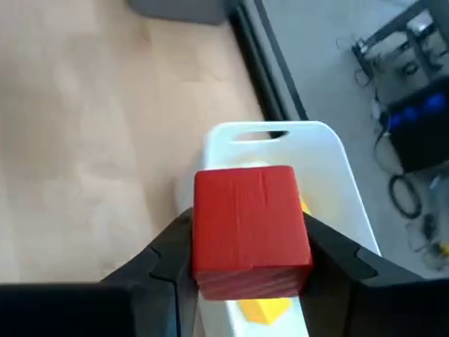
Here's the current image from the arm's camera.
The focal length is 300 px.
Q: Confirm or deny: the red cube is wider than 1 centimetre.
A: Yes.
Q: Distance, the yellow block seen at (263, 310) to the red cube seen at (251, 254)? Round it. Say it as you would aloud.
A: Eighteen centimetres.
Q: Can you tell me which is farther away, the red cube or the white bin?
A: The white bin.
